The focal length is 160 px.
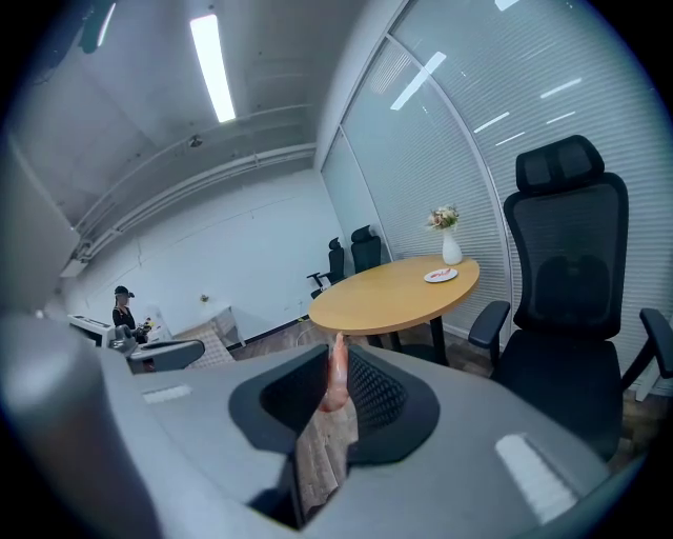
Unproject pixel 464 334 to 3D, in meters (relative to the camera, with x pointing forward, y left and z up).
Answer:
(1.048, -1.039, -0.559)

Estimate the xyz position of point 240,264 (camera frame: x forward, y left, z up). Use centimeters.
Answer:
(243.5, 165.4, 2.9)

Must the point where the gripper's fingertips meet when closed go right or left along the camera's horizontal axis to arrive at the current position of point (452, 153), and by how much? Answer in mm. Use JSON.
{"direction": "right", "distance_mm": 676}

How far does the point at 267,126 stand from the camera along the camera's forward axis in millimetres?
1862

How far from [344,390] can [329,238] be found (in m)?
2.78

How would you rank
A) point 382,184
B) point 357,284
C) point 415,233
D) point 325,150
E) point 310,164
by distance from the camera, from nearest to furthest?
point 357,284
point 415,233
point 382,184
point 325,150
point 310,164

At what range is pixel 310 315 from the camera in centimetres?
78.8

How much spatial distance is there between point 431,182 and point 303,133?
275.2cm

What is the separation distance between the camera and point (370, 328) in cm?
49.1

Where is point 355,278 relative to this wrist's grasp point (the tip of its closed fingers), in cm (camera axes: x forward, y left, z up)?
(117.7, -15.2, -4.5)

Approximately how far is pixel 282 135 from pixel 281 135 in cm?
1.9

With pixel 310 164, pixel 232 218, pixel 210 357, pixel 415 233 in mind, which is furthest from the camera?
pixel 310 164

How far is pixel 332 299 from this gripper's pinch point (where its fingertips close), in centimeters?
84.1

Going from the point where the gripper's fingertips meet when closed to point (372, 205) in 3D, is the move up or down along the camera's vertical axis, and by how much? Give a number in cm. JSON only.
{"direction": "up", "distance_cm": 70.8}

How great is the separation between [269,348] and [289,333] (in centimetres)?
42.2

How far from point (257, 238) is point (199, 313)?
1707 millimetres

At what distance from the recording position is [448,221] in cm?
68.6

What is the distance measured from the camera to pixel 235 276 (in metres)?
2.41

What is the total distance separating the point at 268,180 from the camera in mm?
2545

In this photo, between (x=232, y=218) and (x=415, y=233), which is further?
(x=232, y=218)

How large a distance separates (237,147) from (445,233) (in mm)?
3239

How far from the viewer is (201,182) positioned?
5.804 ft

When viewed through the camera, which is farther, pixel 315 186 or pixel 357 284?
pixel 315 186

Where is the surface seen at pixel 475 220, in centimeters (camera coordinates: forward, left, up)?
(74.6, -81.3, 27.1)

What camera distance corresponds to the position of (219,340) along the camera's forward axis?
155.6cm

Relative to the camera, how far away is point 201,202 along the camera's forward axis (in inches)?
86.42

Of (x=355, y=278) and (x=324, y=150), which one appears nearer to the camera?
(x=355, y=278)
